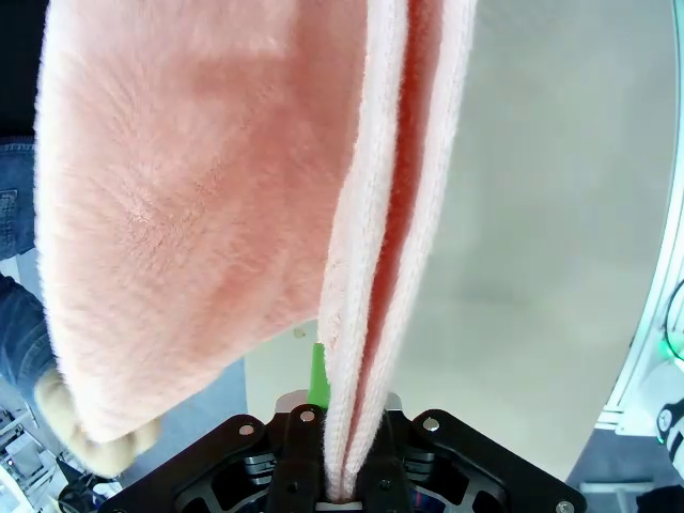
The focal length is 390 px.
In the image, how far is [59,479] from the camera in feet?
9.21

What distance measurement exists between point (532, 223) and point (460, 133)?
144mm

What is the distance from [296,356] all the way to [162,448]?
2336mm

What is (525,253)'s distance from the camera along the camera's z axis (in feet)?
1.49

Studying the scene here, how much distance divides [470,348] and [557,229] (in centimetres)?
20.1

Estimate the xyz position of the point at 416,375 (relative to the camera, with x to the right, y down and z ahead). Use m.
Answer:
(0.110, 0.166, 0.545)

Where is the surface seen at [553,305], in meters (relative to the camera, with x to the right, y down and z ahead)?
(0.281, 0.056, 0.459)

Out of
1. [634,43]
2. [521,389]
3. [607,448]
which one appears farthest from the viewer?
[607,448]

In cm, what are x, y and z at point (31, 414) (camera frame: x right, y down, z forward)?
(-331.2, 162.3, 295.6)

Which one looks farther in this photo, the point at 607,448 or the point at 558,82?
the point at 607,448

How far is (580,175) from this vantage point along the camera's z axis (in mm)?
405

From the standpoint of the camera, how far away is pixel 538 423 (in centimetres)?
51.0

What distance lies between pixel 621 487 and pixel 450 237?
205.3 centimetres

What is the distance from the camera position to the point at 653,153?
1.188 feet

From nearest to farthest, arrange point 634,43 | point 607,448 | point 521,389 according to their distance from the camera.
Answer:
1. point 634,43
2. point 521,389
3. point 607,448

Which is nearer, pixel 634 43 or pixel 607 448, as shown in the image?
pixel 634 43

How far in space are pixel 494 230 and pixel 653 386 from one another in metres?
0.49

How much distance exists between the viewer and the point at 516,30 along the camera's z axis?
0.38m

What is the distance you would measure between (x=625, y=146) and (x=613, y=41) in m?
0.14

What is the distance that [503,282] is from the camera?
0.47 m

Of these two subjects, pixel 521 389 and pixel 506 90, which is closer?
pixel 506 90

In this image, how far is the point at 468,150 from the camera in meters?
0.44

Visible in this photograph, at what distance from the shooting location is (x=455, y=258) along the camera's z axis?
482mm
